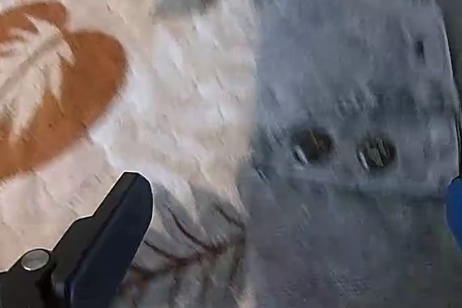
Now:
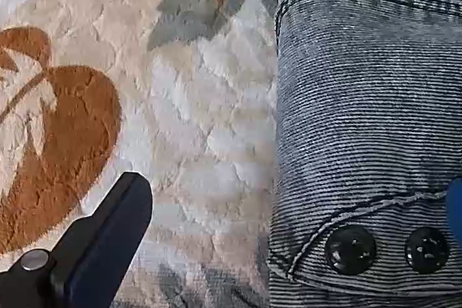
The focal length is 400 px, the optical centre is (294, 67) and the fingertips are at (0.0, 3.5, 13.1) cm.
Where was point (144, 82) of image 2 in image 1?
[147, 44]
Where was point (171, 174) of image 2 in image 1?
[167, 112]
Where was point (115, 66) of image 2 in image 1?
[123, 31]
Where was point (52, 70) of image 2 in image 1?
[69, 33]
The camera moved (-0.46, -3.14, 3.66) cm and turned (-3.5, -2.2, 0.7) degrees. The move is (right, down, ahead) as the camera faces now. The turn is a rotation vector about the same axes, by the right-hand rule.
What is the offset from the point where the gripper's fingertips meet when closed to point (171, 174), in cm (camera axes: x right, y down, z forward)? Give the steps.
Same point in image 1: (167, 112)
Lens distortion: large, but it has little effect on this depth
Corrected for the turn = (167, 112) rotated by (3.5, 2.2, -0.7) degrees = (185, 88)
Parallax in y = 88 − 174 = -86 px
Pixels from centre = 88 − 67 = 21 px
Depth = (focal length × move down − pixels from centre × move ahead) / parallax = (400 × (-3.14) − 21 × 3.66) / (-86) = (-1256 − 76.86) / (-86) = -1332.86 / (-86) = 15.5 cm
Right of the camera ≈ -5.1 cm
Down from the camera ≈ 4.4 cm
From the fingertips = (right, down, depth) − fingertips = (-5.1, 4.4, 15.5) − (0.0, 3.5, 13.1) = (-5.1, 0.9, 2.4) cm
Would closing now pinch that exact spot? no
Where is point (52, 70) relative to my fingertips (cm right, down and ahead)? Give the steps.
Same point in image 1: (69, 33)
Lens distortion: too large to triangulate
Estimated depth ≈ 16.3 cm
Right of the camera ≈ -11.4 cm
Down from the camera ≈ 0.1 cm
From the fingertips = (right, down, depth) − fingertips = (-11.4, 0.1, 16.3) − (0.0, 3.5, 13.1) = (-11.4, -3.4, 3.2) cm
Would closing now pinch that exact spot? no
